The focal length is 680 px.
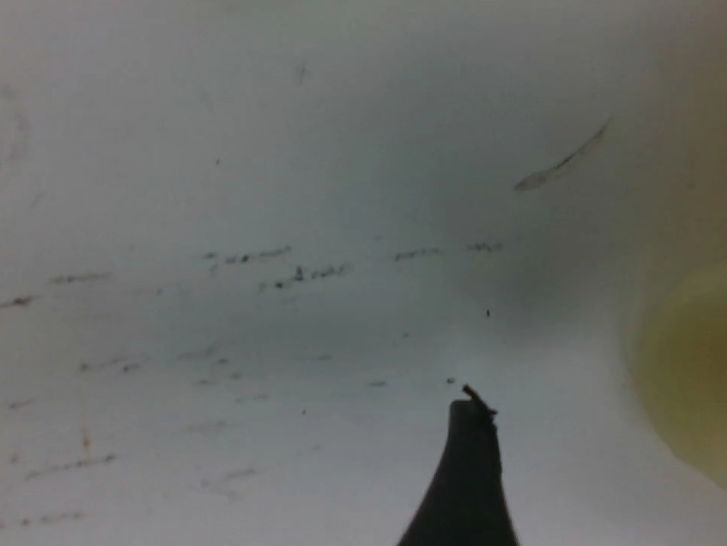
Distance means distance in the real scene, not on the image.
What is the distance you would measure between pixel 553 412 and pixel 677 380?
3.0 cm

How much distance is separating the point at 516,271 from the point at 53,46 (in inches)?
4.44

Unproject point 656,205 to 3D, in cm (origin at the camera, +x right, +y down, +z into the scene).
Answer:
(7.0, -1.6, 16.0)

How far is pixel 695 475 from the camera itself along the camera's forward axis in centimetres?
15.7

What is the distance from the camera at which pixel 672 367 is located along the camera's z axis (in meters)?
0.16

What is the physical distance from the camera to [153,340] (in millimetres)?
150

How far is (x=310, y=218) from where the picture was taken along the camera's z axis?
0.505 ft

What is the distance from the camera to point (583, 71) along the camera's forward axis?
16.1 cm

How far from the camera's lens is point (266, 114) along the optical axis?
0.15 meters

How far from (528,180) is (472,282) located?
0.03 m

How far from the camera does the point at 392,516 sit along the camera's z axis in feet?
0.49

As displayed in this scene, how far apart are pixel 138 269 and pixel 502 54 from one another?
9.6cm

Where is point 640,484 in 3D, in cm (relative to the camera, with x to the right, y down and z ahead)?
(6.4, 4.9, 15.6)

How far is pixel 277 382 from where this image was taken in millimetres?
151

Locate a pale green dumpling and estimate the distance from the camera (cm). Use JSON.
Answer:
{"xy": [709, 378], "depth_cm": 15.5}
